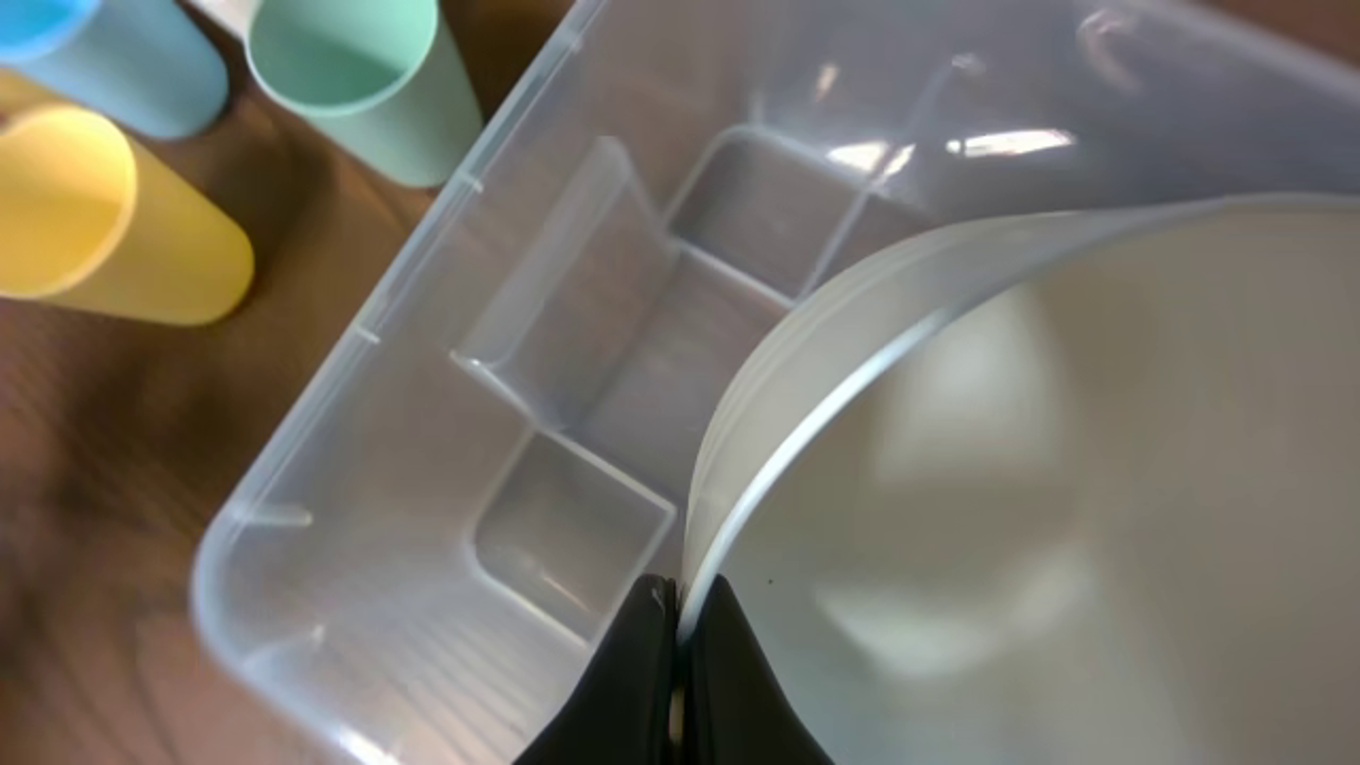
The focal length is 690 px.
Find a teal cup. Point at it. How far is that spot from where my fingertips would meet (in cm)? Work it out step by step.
Where the fingertips would meet: at (672, 632), depth: about 9.5 cm
Teal cup: at (355, 62), depth: about 30.7 cm
Ahead = object depth - fingertip depth = 30.7 - 9.5 = 21.2 cm
Right of the fingertips: about -14.2 cm
Down from the fingertips: about -17.7 cm
Straight-line distance = sqrt(ahead^2 + right^2 + down^2) = sqrt(21.2^2 + (-14.2)^2 + (-17.7)^2) = 31.1 cm
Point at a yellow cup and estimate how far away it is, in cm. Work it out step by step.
Position in the image: (120, 247)
Edges: (109, 312), (135, 144)
Span in pixels = sqrt((135 - 109)^2 + (312 - 144)^2) = 170 px
Real span: about 6.8 cm
Depth = focal length * real span / span in pixels = 690 * 6.8 / 170 = 27.6 cm
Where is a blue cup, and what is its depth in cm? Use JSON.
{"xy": [120, 54], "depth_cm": 29.1}
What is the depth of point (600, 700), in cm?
6.1
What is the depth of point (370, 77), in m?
0.317
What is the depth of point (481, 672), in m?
0.295
